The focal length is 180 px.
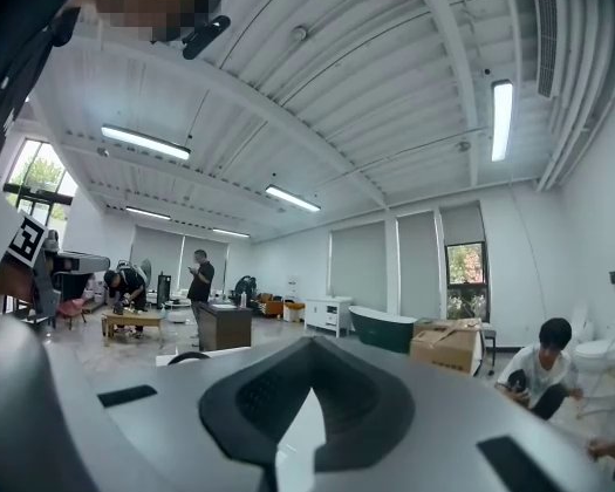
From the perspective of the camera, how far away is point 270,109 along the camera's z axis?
1.50 metres

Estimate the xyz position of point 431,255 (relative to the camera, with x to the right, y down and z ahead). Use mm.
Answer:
(2326, 172, 2908)

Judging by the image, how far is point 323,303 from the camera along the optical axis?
148.57 inches

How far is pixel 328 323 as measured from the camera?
11.795ft

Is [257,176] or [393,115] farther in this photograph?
[257,176]

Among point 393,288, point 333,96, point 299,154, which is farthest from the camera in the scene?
point 393,288

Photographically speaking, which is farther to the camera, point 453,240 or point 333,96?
point 453,240

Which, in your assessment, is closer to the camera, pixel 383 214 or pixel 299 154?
pixel 299 154

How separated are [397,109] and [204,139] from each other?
239.5cm

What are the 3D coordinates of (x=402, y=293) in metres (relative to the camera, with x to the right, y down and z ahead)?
(1.881, 0.932, 3.180)

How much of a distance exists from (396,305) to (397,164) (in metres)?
2.56

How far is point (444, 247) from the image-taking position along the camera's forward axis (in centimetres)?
276.1

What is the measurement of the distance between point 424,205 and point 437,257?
1.03 metres

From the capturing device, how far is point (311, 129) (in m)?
1.93

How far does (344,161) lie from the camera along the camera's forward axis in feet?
7.79

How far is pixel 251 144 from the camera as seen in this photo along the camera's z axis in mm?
2184

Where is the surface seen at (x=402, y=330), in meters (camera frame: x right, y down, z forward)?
(1.502, 1.337, 2.424)

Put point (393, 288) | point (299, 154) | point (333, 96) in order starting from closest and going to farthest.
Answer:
point (333, 96) < point (299, 154) < point (393, 288)

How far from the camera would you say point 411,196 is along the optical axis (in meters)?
3.04

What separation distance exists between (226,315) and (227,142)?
2.25 meters

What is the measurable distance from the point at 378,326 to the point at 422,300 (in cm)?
103.2

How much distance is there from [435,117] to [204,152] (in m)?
3.06

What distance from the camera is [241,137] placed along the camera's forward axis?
6.711 ft
